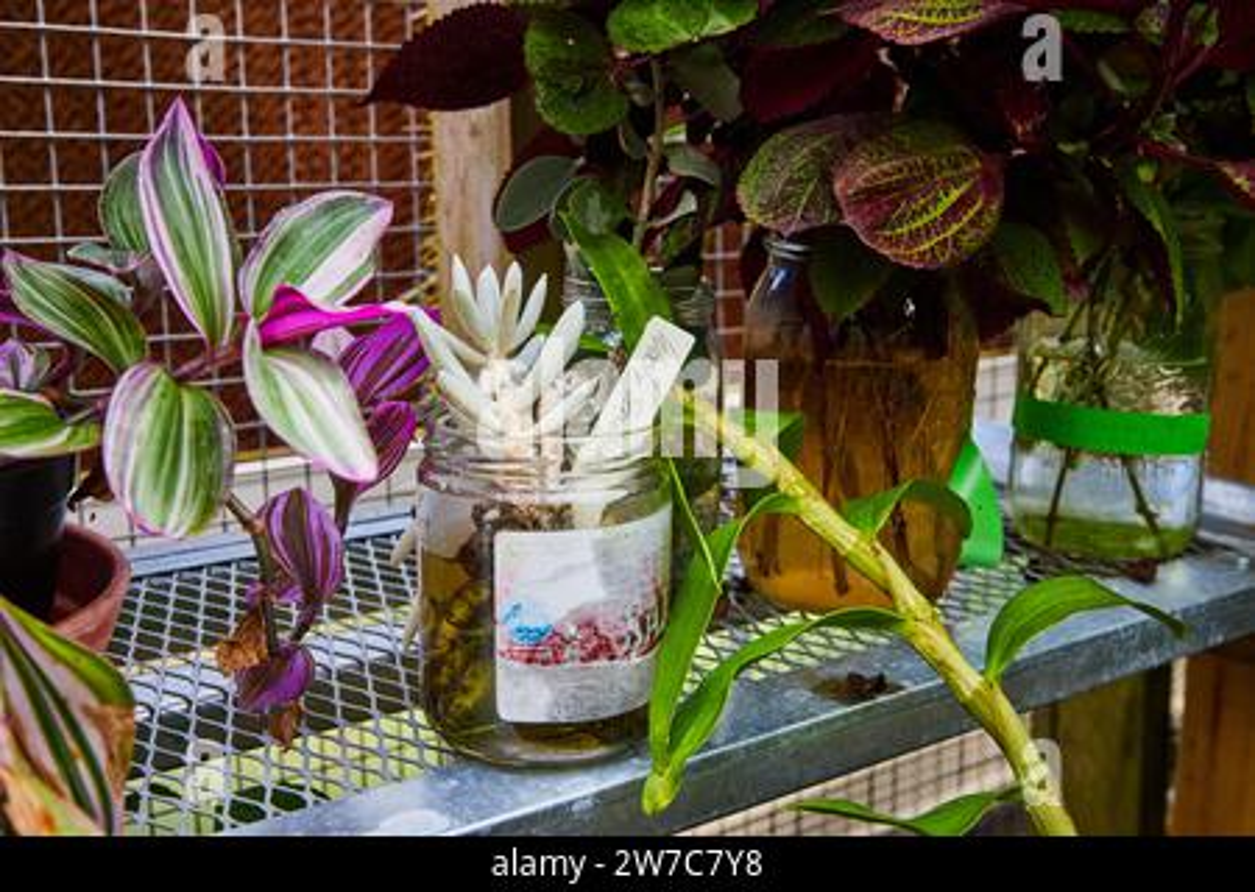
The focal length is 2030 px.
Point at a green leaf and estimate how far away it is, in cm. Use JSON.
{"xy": [720, 687], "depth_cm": 71.7}
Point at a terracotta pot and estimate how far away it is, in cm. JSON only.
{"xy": [90, 589], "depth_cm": 73.8}
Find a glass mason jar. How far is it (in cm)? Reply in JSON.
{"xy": [860, 425], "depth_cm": 88.7}
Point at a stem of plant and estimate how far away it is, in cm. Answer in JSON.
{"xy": [910, 611], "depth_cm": 74.3}
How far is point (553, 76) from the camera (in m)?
0.81
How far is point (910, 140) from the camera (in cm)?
77.3
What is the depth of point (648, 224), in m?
0.84
